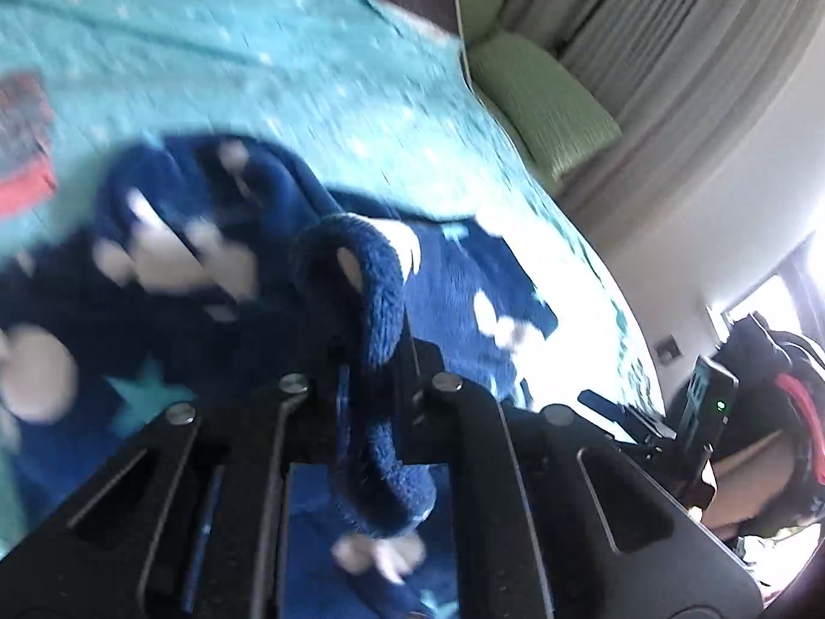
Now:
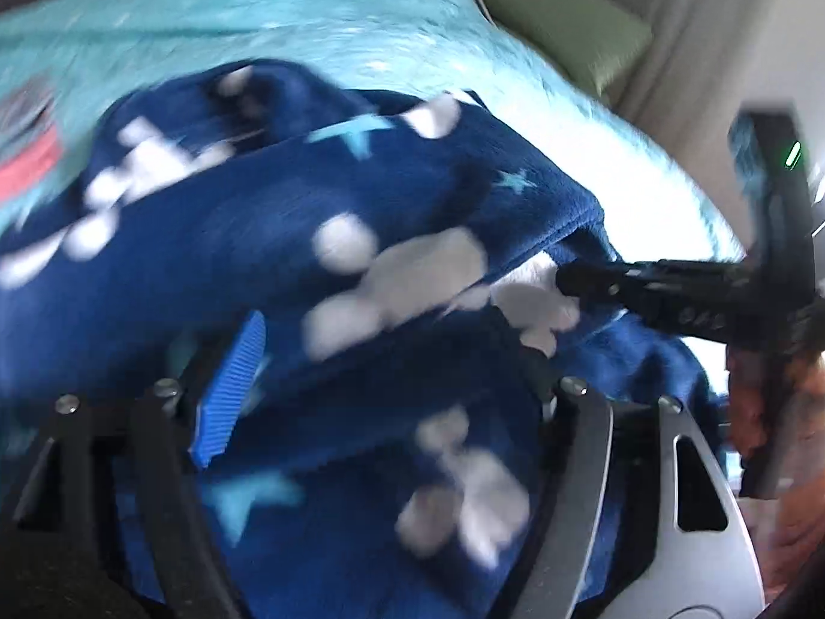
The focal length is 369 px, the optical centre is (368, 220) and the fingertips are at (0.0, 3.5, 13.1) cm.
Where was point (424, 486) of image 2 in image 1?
[351, 530]
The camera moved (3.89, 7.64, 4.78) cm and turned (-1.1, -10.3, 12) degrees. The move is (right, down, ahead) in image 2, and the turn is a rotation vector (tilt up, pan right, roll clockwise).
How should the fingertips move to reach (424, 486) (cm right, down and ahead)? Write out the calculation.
Match in image 1: (351, 530)
Lens distortion: too large to triangulate
Depth by eye ≈ 12.4 cm
Right of the camera ≈ 2.4 cm
Down from the camera ≈ 11.2 cm
Offset = (right, down, depth) - fingertips = (2.4, 11.2, 12.4) - (0.0, 3.5, 13.1) = (2.4, 7.7, -0.7) cm
Between the fingers? no
